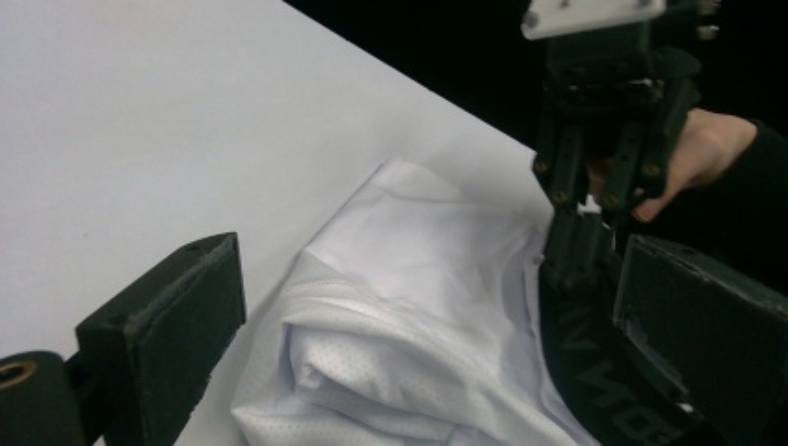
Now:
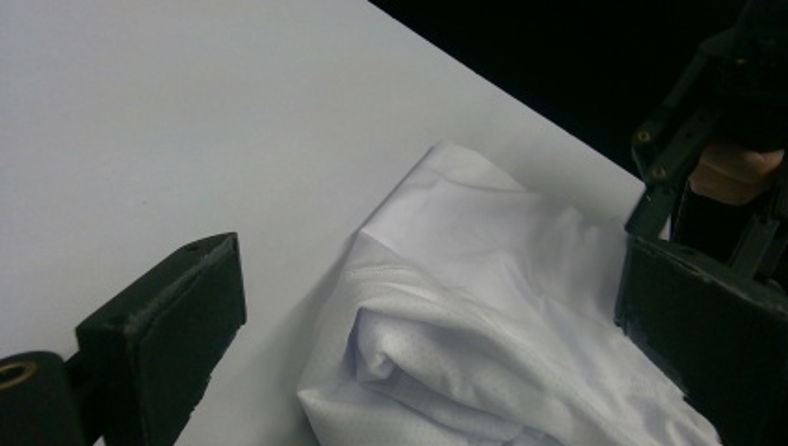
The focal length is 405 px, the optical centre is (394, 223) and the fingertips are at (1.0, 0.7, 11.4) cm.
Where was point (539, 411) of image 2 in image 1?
[465, 407]
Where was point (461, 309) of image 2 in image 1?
[392, 318]
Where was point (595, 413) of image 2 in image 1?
[517, 404]
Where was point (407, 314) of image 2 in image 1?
[330, 326]
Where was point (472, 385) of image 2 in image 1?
[400, 388]
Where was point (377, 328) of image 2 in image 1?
[304, 341]
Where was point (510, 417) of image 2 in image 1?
[439, 416]
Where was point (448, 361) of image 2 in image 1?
[376, 367]
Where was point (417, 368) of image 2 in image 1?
[344, 377]
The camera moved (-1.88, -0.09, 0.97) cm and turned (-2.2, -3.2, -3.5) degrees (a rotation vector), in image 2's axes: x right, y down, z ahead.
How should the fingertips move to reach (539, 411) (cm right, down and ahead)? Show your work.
In image 1: (465, 407)
Lens distortion: small
Corrected for the turn = (465, 407) rotated by (2.2, 3.2, 3.5) degrees = (476, 395)
Shift in x = 476 − 539 = -63 px
Pixels from centre = 476 − 394 = 82 px
Depth = (focal length × move right − pixels from centre × move ahead) / shift = (405 × (-1.88) − 82 × 0.97) / (-63) = (-761.4 − 79.54) / (-63) = -840.94 / (-63) = 13.3 cm
Right of the camera = (x − centre x) × depth / focal length = (539 − 394) × 13.3 / 405 = 4.8 cm
Down from the camera = (y − centre y) × depth / focal length = (411 − 223) × 13.3 / 405 = 6.2 cm
Offset = (right, down, depth) − fingertips = (4.8, 6.2, 13.3) − (1.0, 0.7, 11.4) = (3.8, 5.5, 1.9) cm
Would closing now pinch that exact spot? no
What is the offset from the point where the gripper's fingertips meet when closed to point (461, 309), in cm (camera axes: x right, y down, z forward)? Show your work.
In image 1: (392, 318)
Lens distortion: small
Corrected for the turn = (392, 318) rotated by (2.2, 3.2, 3.5) degrees = (409, 302)
Shift in x = 409 − 461 = -52 px
Pixels from centre = 409 − 394 = 15 px
Depth = (focal length × move right − pixels from centre × move ahead) / shift = (405 × (-1.88) − 15 × 0.97) / (-52) = (-761.4 − 14.55) / (-52) = -775.95 / (-52) = 14.9 cm
Right of the camera = (x − centre x) × depth / focal length = (461 − 394) × 14.9 / 405 = 2.5 cm
Down from the camera = (y − centre y) × depth / focal length = (309 − 223) × 14.9 / 405 = 3.2 cm
Offset = (right, down, depth) − fingertips = (2.5, 3.2, 14.9) − (1.0, 0.7, 11.4) = (1.5, 2.5, 3.5) cm
Would closing now pinch that exact spot? no
